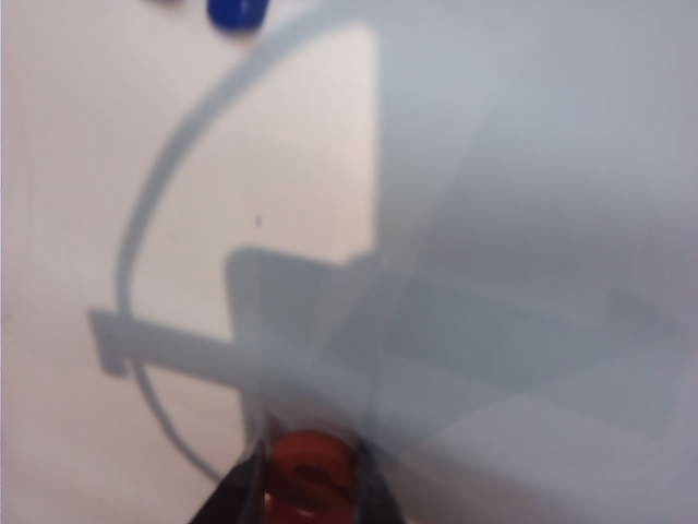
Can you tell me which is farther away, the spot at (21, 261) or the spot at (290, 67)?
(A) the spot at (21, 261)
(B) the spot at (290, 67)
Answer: (A) the spot at (21, 261)
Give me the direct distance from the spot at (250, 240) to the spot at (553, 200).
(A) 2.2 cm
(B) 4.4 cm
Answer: (B) 4.4 cm
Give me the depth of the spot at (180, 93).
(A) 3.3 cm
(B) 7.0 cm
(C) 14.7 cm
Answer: (B) 7.0 cm
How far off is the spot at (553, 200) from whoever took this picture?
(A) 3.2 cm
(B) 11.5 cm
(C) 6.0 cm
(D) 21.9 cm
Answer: (C) 6.0 cm
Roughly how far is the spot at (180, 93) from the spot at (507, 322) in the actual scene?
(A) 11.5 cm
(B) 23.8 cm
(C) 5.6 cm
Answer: (C) 5.6 cm
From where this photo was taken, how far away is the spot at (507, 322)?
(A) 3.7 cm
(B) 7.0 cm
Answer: (B) 7.0 cm
